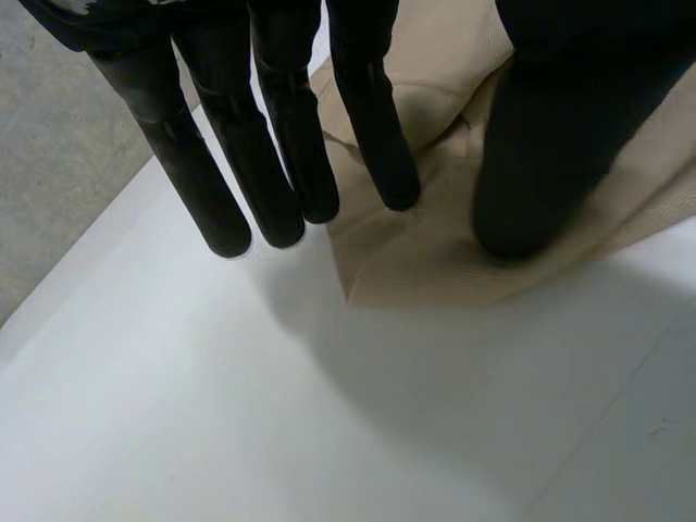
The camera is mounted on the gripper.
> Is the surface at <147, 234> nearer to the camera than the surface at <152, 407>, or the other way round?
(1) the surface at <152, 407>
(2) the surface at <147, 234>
1
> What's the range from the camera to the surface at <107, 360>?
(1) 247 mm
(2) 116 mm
1
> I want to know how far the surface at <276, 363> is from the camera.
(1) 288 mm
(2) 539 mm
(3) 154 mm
3
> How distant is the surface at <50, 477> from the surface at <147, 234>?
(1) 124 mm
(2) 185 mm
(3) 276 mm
2
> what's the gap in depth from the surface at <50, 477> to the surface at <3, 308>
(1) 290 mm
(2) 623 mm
1
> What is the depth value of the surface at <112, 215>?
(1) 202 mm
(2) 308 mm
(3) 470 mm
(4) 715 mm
3
